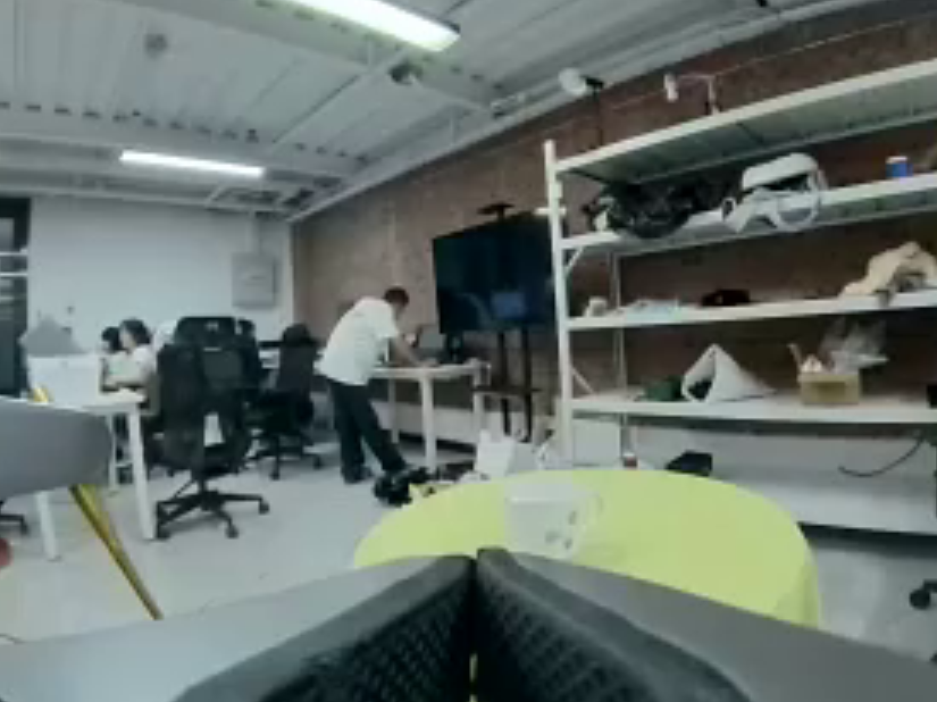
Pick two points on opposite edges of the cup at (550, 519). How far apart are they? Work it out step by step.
True span ≈ 11.9 cm
Edges: (505, 519), (594, 519)
Apparent span = 594 - 505 = 89 px
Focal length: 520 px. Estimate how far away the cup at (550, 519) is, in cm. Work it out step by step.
Distance = focal length × true span / apparent span = 520 × 11.9 / 89 = 69.5 cm
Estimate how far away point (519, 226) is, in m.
3.580
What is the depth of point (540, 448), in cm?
257.0
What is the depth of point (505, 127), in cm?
427.5
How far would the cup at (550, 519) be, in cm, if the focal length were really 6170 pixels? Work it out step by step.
Distance = focal length × true span / apparent span = 6170 × 11.9 / 89 = 825.0 cm
